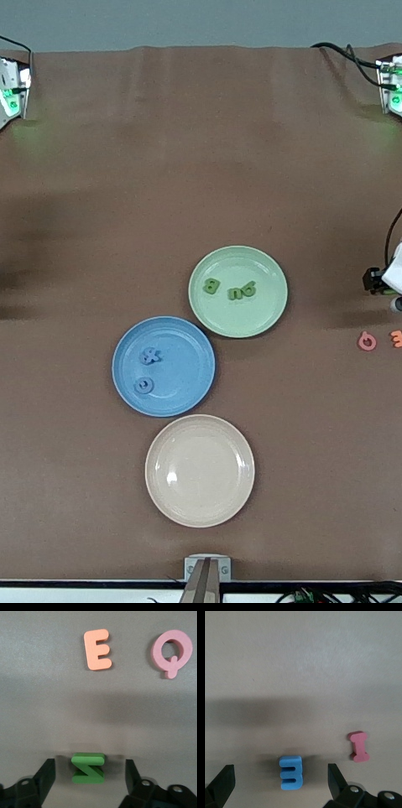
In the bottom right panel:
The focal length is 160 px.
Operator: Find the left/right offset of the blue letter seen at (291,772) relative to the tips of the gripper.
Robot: Roughly 11 millimeters right.
